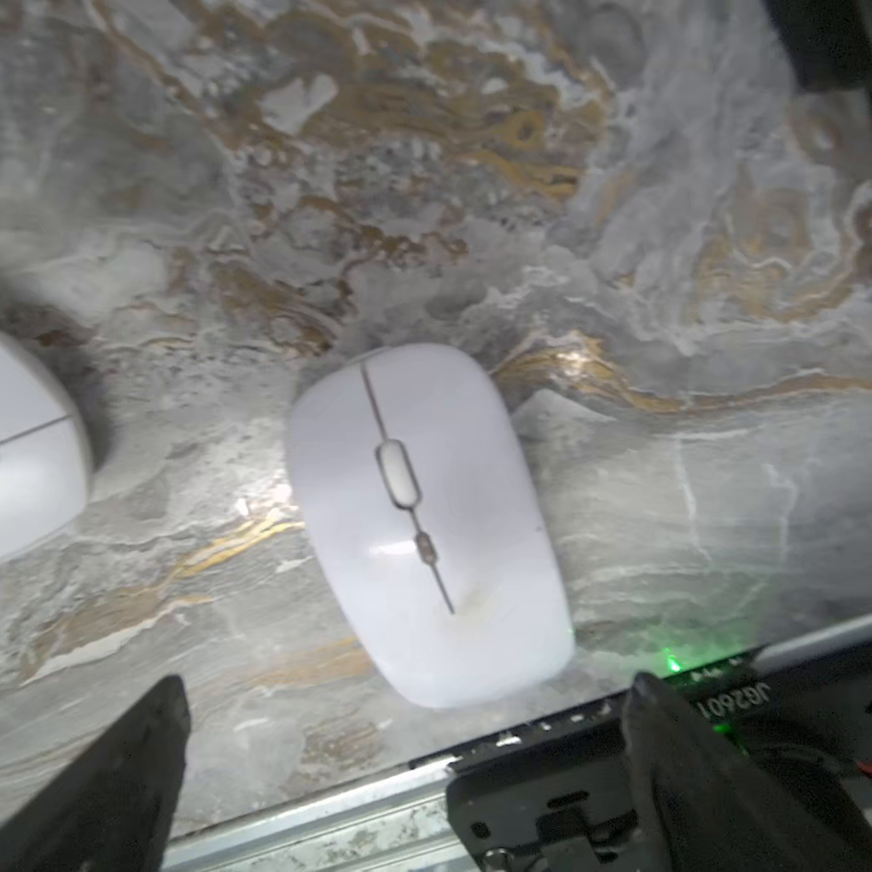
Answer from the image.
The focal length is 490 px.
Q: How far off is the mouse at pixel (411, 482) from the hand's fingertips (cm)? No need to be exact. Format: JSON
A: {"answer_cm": 4}
